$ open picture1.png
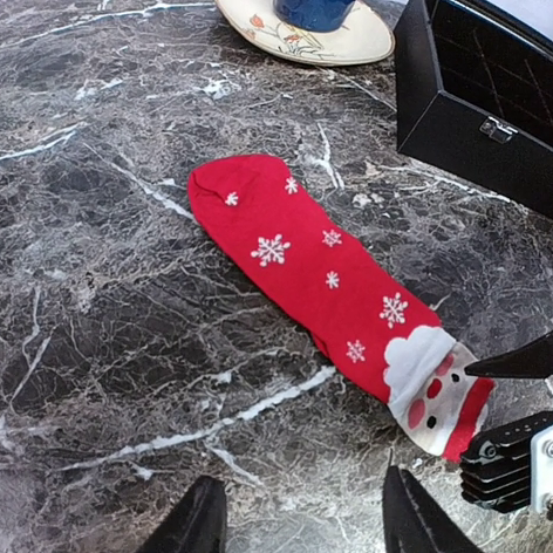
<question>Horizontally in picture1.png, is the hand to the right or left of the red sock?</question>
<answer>Left</answer>
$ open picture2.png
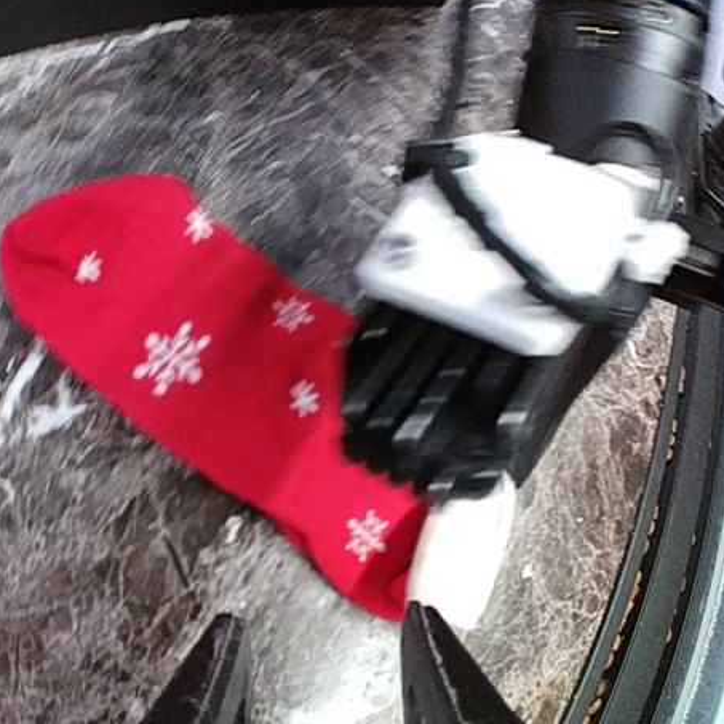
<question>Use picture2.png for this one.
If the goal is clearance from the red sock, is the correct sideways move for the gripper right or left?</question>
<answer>Right</answer>
